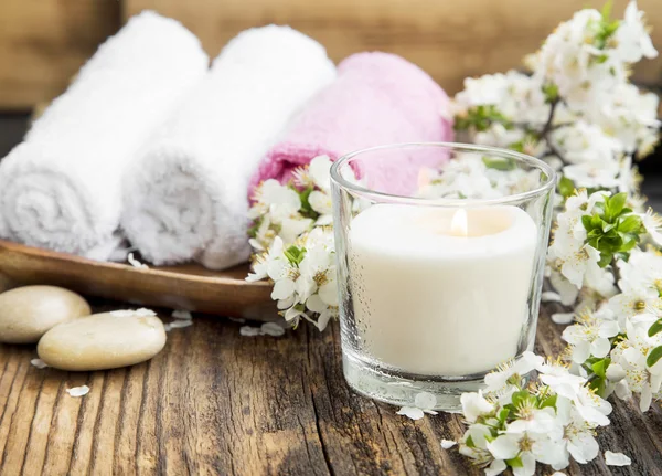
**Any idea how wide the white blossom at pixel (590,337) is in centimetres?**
1.8

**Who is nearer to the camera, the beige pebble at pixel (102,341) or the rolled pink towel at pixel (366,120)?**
beige pebble

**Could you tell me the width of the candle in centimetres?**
6.4

